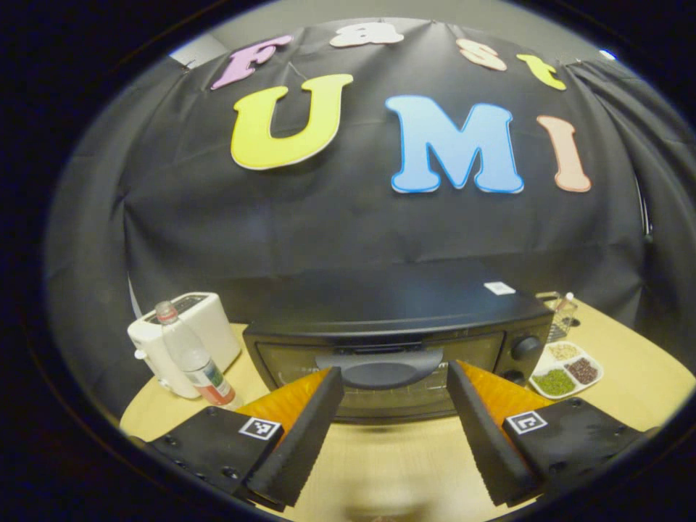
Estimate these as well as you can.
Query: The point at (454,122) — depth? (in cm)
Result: 45.6 cm
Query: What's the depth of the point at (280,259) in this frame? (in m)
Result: 0.580 m
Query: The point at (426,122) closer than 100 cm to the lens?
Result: yes
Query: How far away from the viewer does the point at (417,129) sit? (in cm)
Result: 47.2 cm
